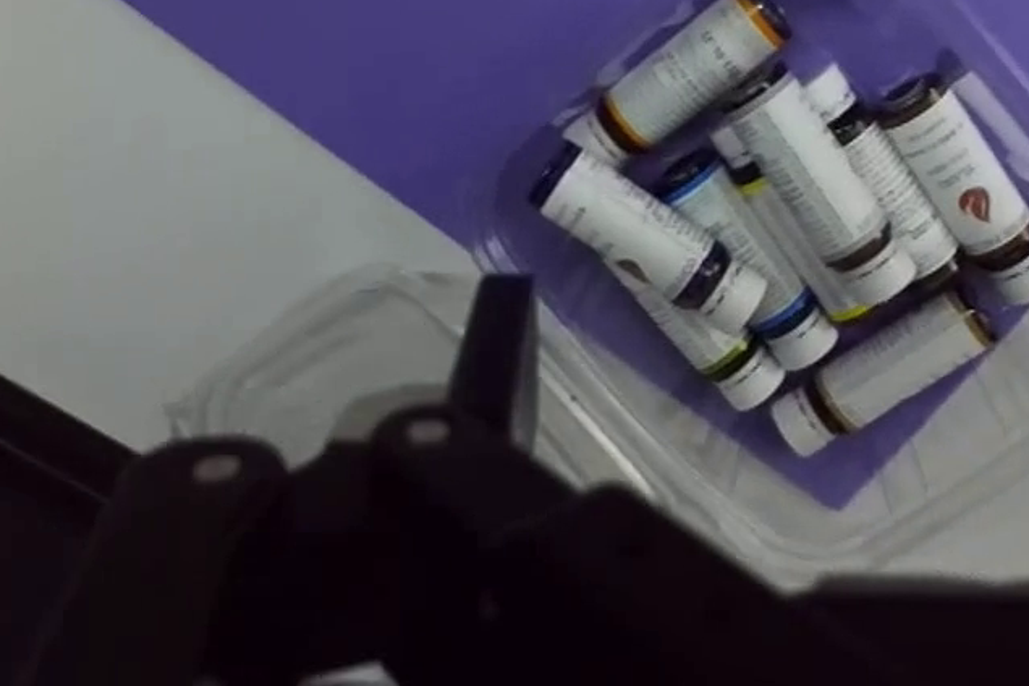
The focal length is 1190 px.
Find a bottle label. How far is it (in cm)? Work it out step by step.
Pixel: (937, 139)
Edges: (920, 113), (1006, 242)
Size in pixels = √((1006 - 920)² + (242 - 113)²) = 155 px
Real size ≈ 5.0 cm
Distance from the camera = focal length · real size / size in pixels = 1190 · 5.0 / 155 = 38.4 cm
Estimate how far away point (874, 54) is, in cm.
38.5
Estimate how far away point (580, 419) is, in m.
0.42
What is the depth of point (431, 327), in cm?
42.8
